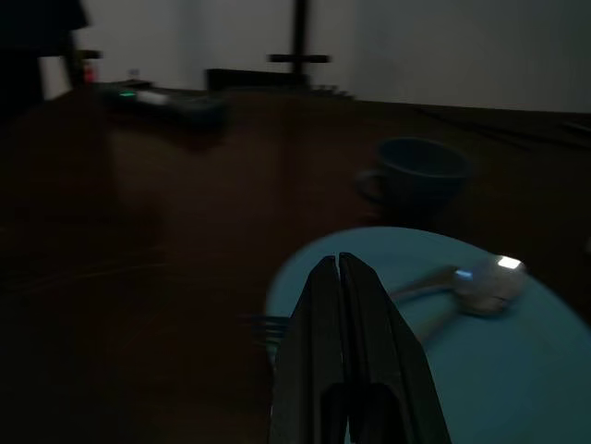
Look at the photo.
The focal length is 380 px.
Query: distance from camera to the spoon at [480, 282]? No need to be exact. Write numbers in words.
Result: twenty-eight centimetres
Query: distance from camera to the blue plate at [517, 343]? No need to be exact. Write numbers in words.
Result: twenty-five centimetres
Query: distance from camera to the spot at pixel [246, 425]? No need to be exact. Write numbers in words.
Result: twenty centimetres
